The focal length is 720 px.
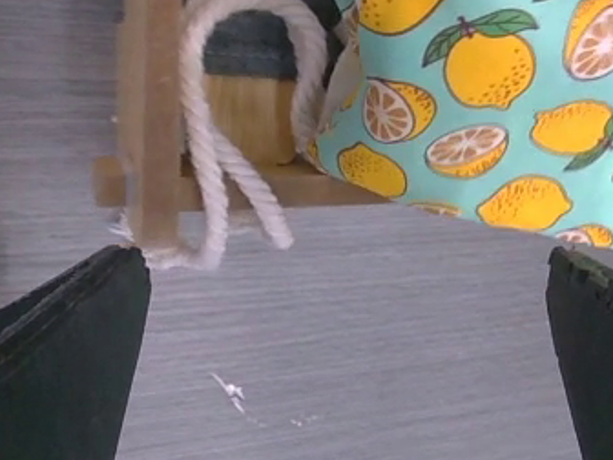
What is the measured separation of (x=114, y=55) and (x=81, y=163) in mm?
43

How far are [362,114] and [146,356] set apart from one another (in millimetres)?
163

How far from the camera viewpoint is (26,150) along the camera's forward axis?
0.27 metres

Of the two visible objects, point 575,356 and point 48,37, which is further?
point 48,37

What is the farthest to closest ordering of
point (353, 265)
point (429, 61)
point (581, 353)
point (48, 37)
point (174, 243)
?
point (353, 265) > point (48, 37) > point (174, 243) > point (429, 61) > point (581, 353)

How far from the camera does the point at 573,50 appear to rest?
163 millimetres

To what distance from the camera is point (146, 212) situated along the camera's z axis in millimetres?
181

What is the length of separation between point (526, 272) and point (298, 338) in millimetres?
120

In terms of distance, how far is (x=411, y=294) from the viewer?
1.096 ft

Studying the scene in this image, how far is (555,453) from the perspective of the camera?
383mm

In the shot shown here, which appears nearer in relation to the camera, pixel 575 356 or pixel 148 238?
pixel 575 356

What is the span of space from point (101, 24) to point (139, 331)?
16.1 cm

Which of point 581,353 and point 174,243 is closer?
point 581,353

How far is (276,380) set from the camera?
0.32 m

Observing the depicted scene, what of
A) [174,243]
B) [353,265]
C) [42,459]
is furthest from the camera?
[353,265]

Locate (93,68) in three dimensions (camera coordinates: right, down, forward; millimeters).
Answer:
(-79, -61, 270)

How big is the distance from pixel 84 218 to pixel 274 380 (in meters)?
0.11

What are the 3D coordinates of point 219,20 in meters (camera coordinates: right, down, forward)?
(-0.024, -0.058, 0.197)

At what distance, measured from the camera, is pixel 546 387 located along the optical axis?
372 millimetres

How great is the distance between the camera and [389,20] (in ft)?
0.54

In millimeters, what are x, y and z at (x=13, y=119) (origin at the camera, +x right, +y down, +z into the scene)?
(-106, -40, 266)

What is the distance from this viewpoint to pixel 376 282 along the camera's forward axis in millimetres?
327

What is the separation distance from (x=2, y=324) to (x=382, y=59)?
4.17 inches
